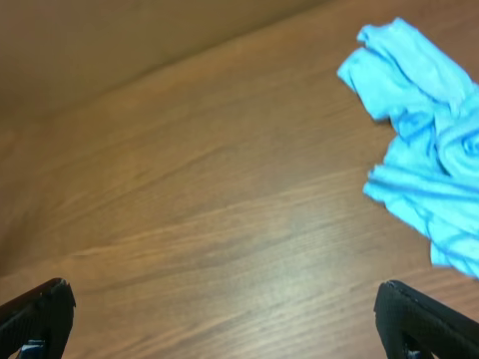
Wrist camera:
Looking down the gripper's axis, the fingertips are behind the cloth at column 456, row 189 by 29.9 centimetres.
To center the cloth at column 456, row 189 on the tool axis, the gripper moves 29.7 centimetres right and 11.4 centimetres down.
